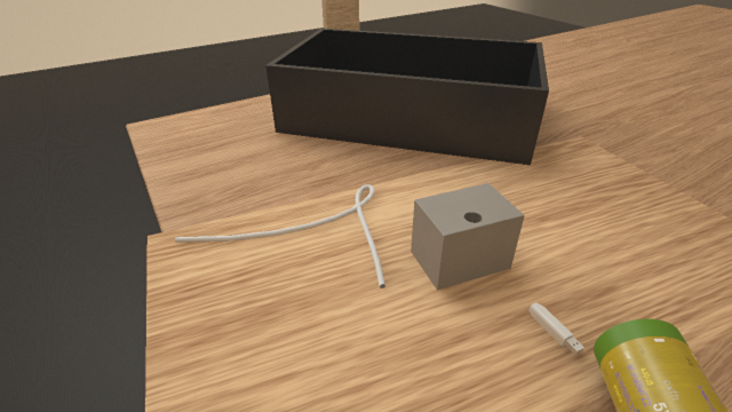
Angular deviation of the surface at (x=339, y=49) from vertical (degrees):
0
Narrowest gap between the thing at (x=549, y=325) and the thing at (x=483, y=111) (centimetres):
27
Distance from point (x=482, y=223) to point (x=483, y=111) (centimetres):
24
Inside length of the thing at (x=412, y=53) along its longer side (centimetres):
37
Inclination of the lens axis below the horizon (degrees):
36
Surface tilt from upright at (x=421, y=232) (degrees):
0
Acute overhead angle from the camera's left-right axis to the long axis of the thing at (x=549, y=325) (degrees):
64
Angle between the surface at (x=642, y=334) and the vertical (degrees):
69
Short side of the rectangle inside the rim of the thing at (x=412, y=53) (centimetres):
21
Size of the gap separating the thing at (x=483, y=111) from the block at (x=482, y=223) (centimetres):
17
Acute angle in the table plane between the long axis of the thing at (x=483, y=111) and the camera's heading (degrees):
73
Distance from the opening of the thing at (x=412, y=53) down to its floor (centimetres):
10
